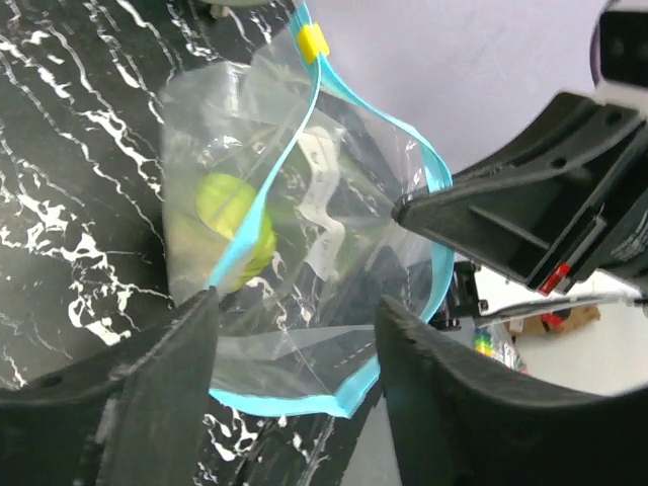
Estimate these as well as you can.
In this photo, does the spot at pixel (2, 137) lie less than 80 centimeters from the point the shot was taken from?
Yep
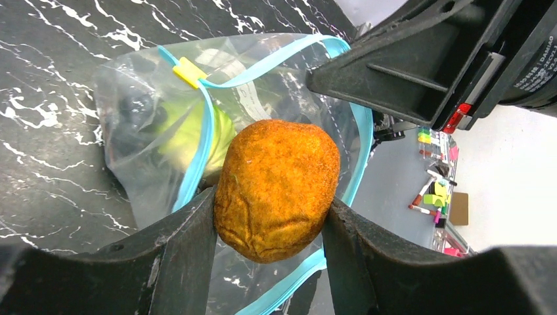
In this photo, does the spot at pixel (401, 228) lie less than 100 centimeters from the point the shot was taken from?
Yep
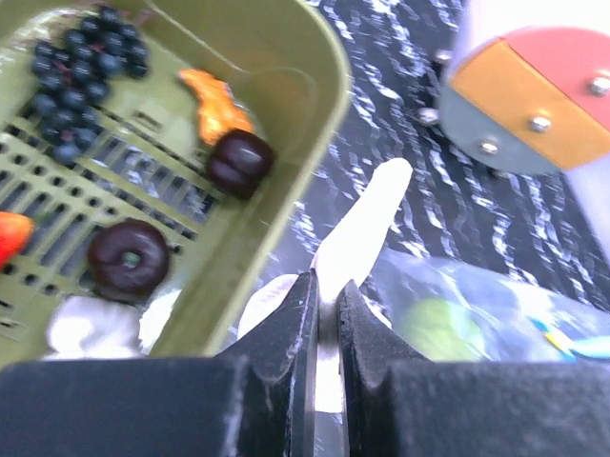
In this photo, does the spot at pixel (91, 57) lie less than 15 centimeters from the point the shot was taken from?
Nope
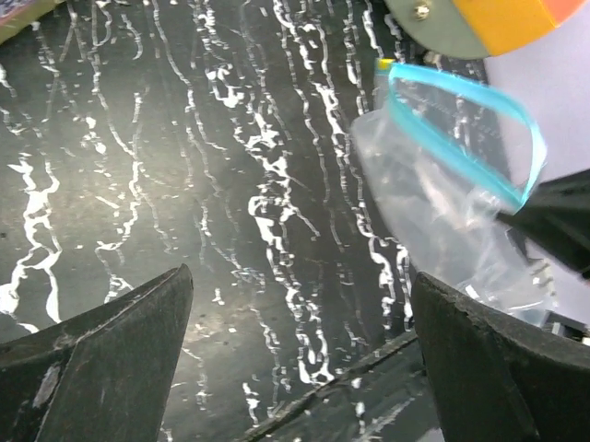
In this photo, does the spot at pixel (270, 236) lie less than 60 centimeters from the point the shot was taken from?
Yep
